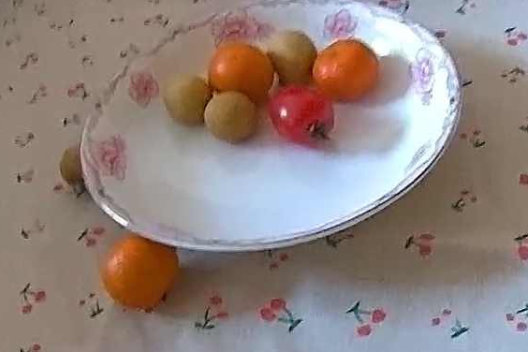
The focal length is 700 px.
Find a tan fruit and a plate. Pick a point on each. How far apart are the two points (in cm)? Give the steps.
Tan fruit: pixel (230, 115), depth ≈ 33.7 cm
Plate: pixel (183, 187), depth ≈ 33.8 cm
Difference across the image ≈ 4.2 cm
Depth difference = 33.8 - 33.7 = 0.1 cm
Distance = sqrt(difference across the image^2 + depth difference^2) = sqrt(4.2^2 + 0.1^2) = 4.2 cm
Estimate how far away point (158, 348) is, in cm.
29.4
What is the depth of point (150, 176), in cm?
34.3
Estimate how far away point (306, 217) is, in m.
0.310
